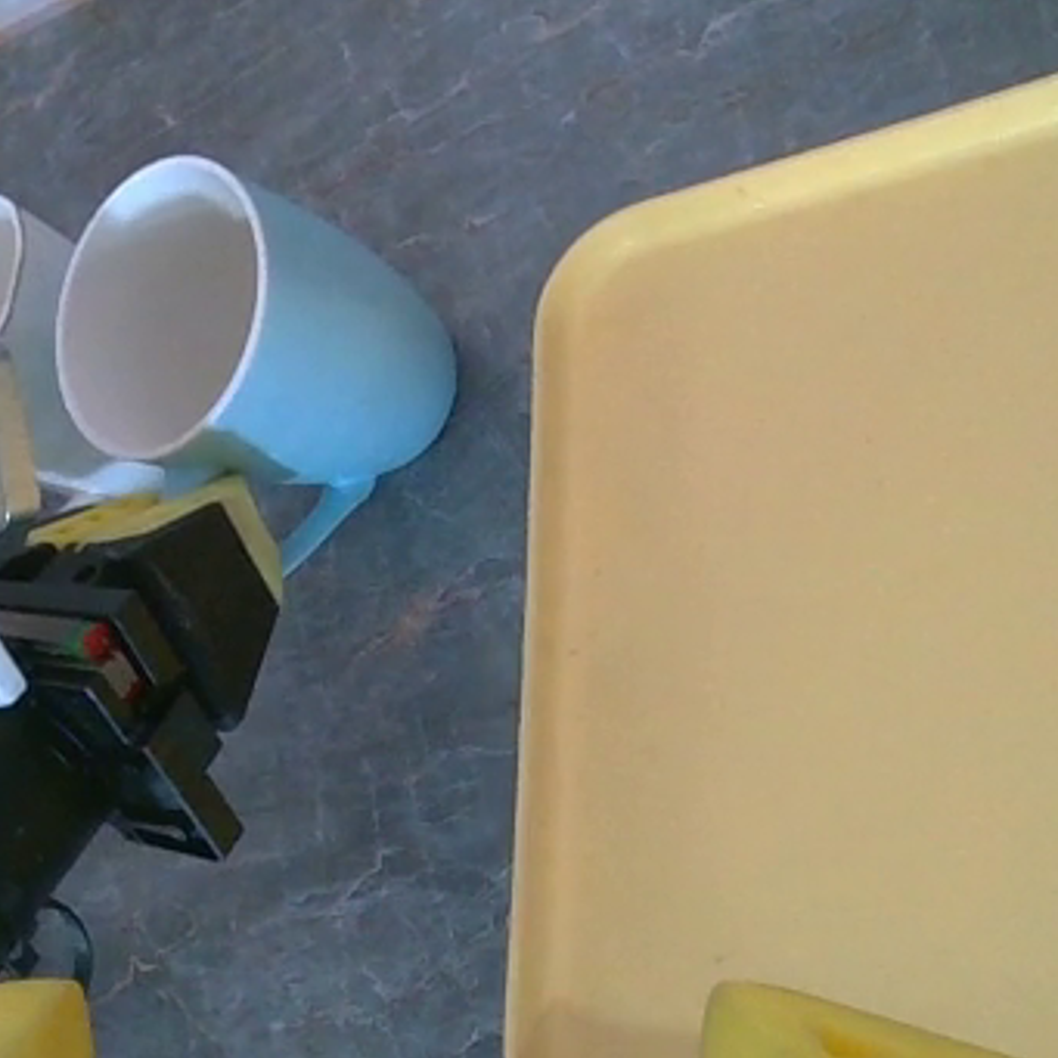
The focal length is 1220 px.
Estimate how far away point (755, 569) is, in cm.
31.7
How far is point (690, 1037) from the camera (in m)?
0.290
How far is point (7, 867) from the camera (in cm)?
24.9
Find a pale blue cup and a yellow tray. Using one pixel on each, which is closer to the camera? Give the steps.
Pale blue cup: pixel (212, 268), depth ≈ 35.4 cm
Yellow tray: pixel (950, 563), depth ≈ 28.8 cm
Depths: 28.8 < 35.4
Answer: yellow tray
